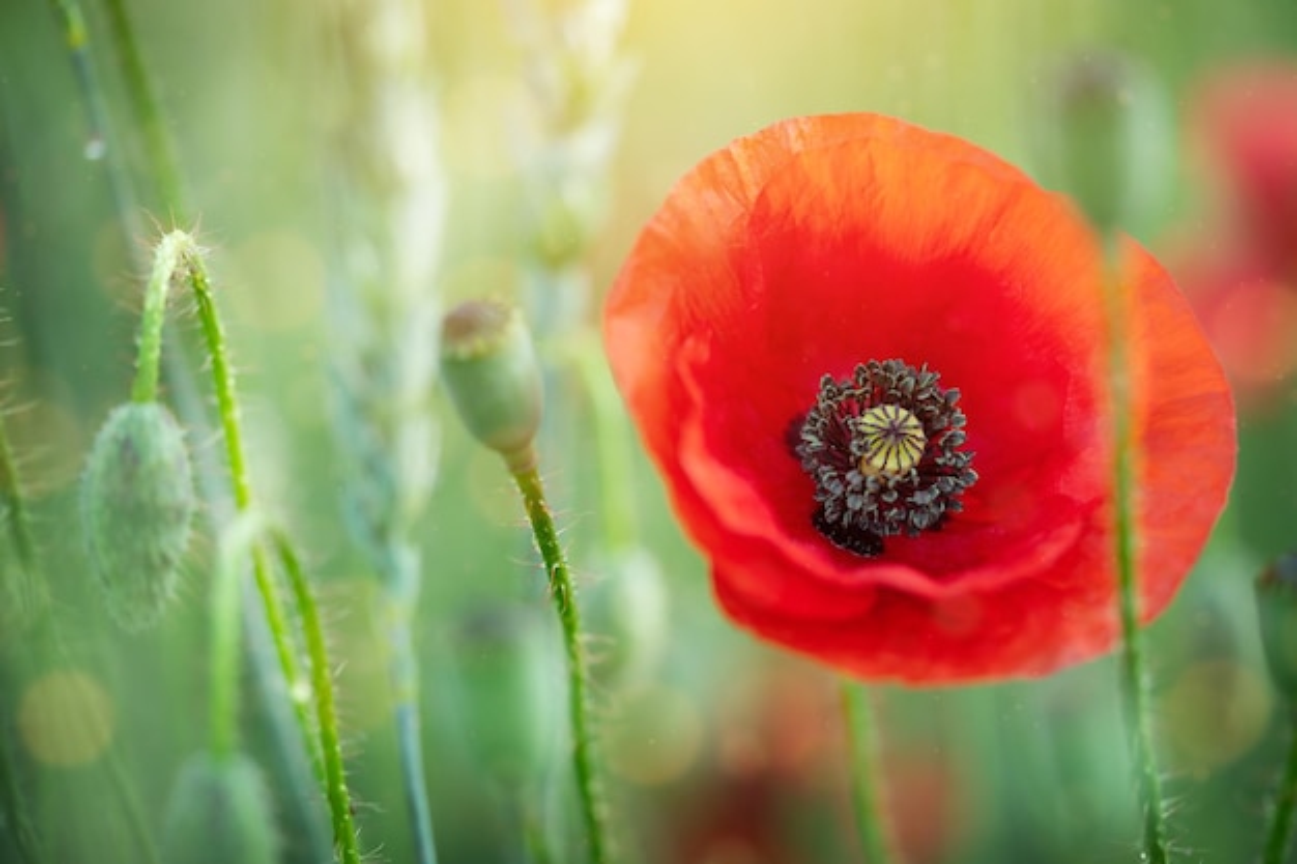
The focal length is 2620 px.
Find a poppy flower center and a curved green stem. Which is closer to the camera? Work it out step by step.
Poppy flower center: at (883, 454), depth: about 28.9 cm
Curved green stem: at (243, 481), depth: about 23.3 cm
Depths: 23.3 < 28.9
Closer: curved green stem
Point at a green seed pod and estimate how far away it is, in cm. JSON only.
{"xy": [137, 510], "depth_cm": 24.0}
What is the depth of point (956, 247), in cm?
26.8
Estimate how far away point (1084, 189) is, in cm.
21.0
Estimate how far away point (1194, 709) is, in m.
0.283
